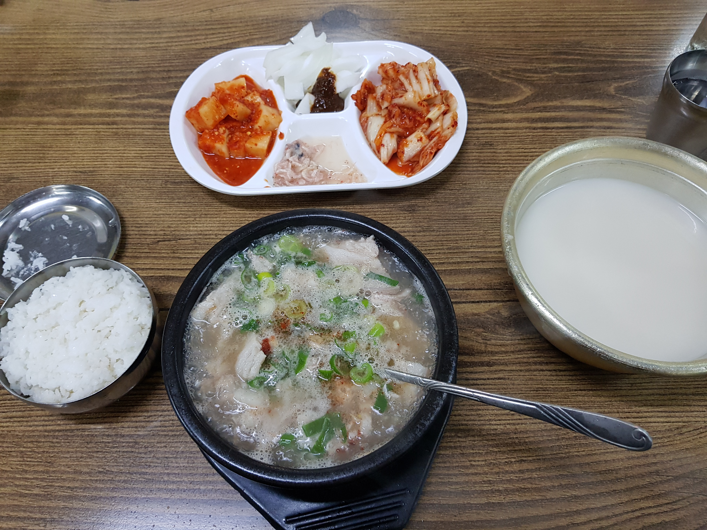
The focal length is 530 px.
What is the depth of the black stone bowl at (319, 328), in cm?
33.4
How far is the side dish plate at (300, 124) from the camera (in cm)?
46.9
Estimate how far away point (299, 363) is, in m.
0.295
